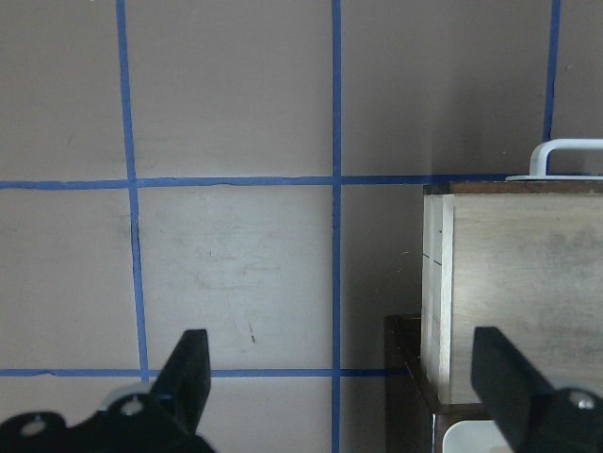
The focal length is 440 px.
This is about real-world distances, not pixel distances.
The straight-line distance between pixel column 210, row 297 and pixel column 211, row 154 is 17 centimeters.
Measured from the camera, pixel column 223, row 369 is 54 centimeters away.
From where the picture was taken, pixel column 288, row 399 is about 55 centimeters away.
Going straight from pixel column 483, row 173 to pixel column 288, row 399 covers 36 centimeters.
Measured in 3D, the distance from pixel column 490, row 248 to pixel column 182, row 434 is 36 centimeters.
